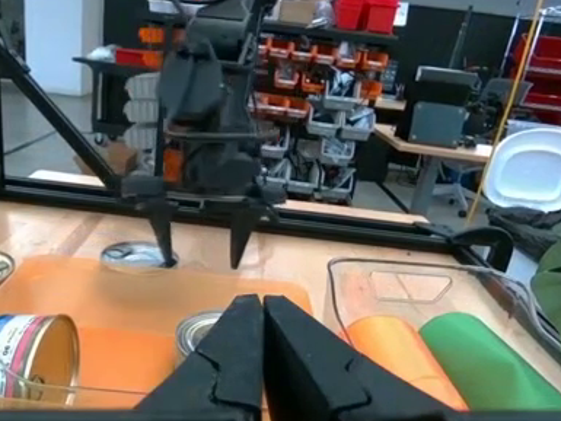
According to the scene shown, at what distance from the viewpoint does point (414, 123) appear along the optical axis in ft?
7.20

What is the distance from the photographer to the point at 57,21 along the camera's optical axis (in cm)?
348.5

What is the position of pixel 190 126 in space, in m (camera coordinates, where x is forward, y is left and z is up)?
(0.446, 0.087, 0.080)

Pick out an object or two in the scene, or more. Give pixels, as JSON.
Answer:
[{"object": "can", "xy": [126, 252]}]

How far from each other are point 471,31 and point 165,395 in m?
4.25

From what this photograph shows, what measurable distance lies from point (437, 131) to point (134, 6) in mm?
2127

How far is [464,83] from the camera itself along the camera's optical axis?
7.401ft

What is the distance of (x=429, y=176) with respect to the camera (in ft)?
8.13

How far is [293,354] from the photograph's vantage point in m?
0.08

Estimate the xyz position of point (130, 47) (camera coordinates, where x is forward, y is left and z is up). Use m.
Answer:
(3.154, 1.031, 1.120)

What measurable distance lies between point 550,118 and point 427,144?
2.23 m

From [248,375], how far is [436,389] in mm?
324

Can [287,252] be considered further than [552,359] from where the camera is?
Yes

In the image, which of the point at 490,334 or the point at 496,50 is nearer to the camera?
the point at 490,334

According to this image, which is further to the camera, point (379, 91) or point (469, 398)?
point (379, 91)

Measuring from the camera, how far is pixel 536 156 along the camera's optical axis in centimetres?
208.0

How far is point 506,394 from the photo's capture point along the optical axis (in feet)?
1.17

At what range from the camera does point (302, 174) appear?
2603mm
